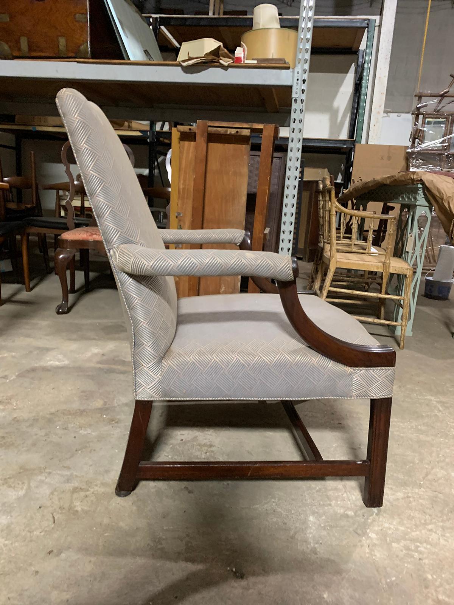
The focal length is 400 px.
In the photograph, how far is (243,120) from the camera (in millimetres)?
2889

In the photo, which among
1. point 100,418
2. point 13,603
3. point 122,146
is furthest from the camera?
point 100,418

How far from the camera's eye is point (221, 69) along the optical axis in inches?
73.0

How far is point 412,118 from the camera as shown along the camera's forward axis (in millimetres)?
5477

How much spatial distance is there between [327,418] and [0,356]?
4.69ft

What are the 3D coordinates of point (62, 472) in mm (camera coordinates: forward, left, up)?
(1092, 451, -467)

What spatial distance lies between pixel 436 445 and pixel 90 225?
7.83 ft

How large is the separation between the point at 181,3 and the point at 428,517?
245 inches

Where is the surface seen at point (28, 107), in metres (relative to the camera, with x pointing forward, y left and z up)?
(2.98, 1.48, 1.46)

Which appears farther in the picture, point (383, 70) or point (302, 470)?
point (383, 70)

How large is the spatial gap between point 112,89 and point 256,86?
3.41ft

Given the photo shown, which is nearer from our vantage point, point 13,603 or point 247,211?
point 13,603

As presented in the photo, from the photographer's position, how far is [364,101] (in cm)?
440

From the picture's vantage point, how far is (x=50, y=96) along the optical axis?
290 centimetres

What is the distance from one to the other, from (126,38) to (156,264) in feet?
6.89

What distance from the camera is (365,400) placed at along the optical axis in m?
1.63

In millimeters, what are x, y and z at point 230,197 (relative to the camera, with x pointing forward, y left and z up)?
(2061, -21, 544)

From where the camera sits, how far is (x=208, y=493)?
3.43 ft

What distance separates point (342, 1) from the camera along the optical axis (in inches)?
201

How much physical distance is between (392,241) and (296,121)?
0.81 metres

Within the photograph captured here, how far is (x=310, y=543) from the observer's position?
91cm

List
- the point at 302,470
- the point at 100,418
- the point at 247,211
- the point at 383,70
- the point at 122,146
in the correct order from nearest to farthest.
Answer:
1. the point at 302,470
2. the point at 122,146
3. the point at 100,418
4. the point at 247,211
5. the point at 383,70
